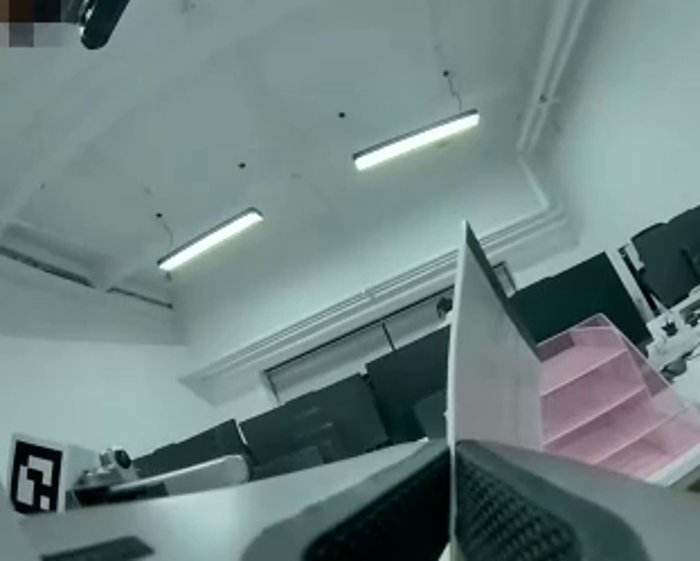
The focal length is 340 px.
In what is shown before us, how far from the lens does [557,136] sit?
318.3cm

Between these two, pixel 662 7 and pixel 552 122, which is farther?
pixel 552 122

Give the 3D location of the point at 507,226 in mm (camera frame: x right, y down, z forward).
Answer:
(1700, -599, 3402)

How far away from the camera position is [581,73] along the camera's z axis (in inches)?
89.63

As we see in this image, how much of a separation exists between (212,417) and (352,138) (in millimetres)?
3772

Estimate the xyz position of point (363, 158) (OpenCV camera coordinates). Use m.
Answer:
(0.081, -1.010, 2.778)

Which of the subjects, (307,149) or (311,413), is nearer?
(311,413)

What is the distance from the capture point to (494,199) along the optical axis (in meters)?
3.798

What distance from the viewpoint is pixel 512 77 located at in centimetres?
292.1

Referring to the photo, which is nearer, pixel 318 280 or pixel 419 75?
pixel 419 75

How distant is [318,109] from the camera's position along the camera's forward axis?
287.0cm

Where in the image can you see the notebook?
(476, 354)

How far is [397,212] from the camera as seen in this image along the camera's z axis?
410.1 centimetres

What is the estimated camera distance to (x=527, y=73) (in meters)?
2.865

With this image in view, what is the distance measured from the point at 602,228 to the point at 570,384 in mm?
3548

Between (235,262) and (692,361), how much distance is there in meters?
4.872

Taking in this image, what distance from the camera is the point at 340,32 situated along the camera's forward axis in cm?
220.5

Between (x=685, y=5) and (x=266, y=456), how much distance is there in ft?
10.592
